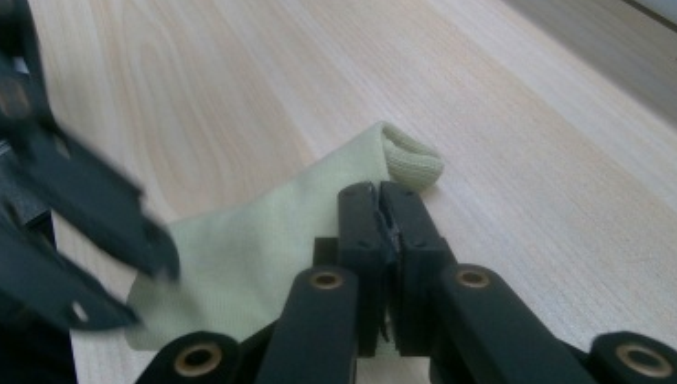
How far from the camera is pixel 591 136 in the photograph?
134 millimetres

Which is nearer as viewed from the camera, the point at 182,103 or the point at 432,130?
the point at 432,130

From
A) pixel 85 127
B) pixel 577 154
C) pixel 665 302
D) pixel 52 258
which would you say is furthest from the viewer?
pixel 85 127

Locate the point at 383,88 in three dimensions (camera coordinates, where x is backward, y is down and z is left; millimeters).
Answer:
(-163, -42, -18)

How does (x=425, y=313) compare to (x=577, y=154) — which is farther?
(x=577, y=154)

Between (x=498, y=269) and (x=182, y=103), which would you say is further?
(x=182, y=103)

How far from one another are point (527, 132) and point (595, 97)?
0.090 feet

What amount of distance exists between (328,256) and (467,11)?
0.143m

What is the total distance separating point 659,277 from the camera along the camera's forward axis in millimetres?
112

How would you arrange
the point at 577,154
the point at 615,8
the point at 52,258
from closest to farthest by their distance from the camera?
the point at 52,258 → the point at 577,154 → the point at 615,8

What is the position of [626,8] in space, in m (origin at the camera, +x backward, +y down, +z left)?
(-0.154, -0.072, -0.113)

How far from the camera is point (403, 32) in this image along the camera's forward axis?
174 millimetres

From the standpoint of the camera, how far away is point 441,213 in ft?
0.440

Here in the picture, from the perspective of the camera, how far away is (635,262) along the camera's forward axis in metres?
0.115

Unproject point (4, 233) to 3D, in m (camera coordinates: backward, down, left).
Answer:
(-0.067, 0.007, 0.057)

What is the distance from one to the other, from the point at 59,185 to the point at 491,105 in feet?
0.445

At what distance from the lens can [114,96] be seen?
19.7 centimetres

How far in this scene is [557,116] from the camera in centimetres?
14.0

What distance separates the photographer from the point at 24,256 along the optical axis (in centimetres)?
6.8

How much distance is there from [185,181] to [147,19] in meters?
0.117

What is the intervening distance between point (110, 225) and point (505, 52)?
0.494 ft

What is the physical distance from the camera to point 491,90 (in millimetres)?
151

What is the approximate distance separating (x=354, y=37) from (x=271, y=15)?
0.159ft
